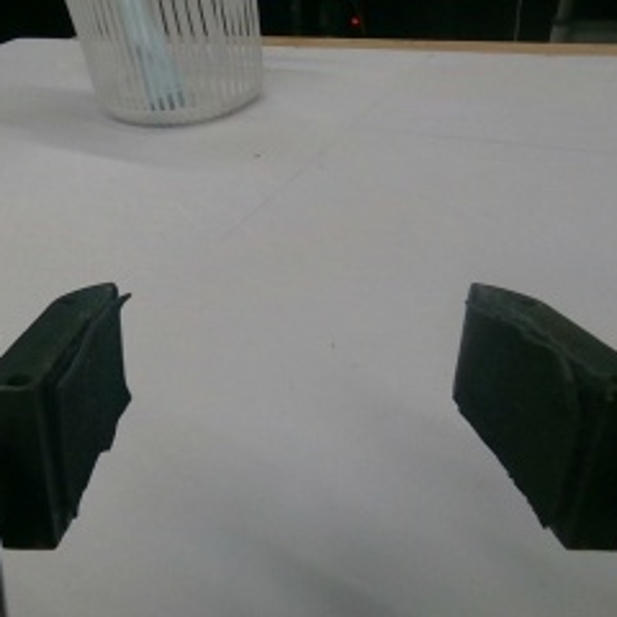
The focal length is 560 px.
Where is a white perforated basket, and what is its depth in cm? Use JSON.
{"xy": [173, 50], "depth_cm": 33.2}
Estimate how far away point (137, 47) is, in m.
0.337
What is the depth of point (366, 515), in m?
0.143
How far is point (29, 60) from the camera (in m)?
0.575
